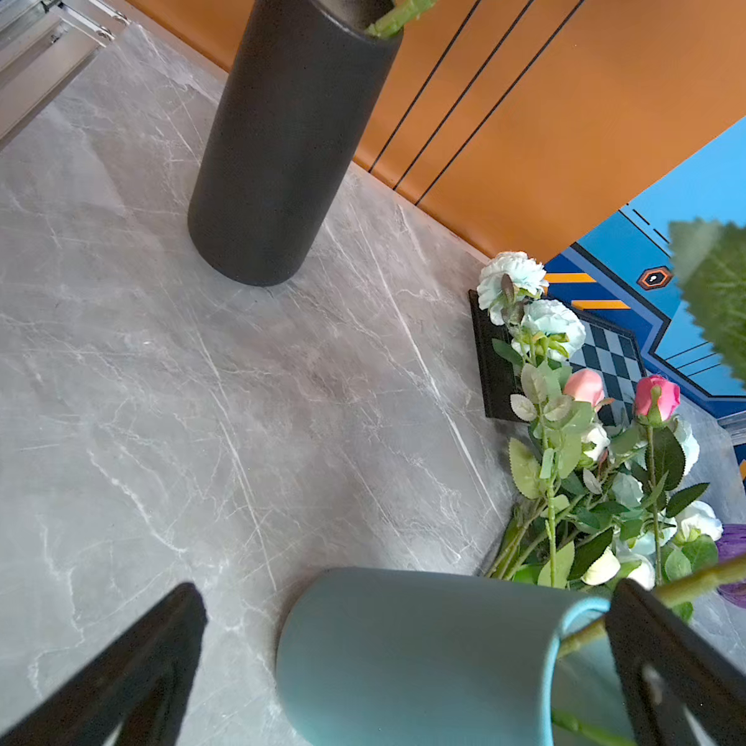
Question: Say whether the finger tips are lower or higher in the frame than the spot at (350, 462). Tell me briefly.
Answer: In the frame, the finger tips appear lower than the spot at (350, 462).

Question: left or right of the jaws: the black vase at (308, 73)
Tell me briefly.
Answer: left

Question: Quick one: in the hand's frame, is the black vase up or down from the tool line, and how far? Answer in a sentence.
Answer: Go 0.118 m up.

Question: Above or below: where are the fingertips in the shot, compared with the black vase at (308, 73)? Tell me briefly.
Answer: In the shot, the fingertips are below the black vase at (308, 73).

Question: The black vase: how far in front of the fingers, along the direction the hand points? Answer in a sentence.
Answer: It's 0.202 m.

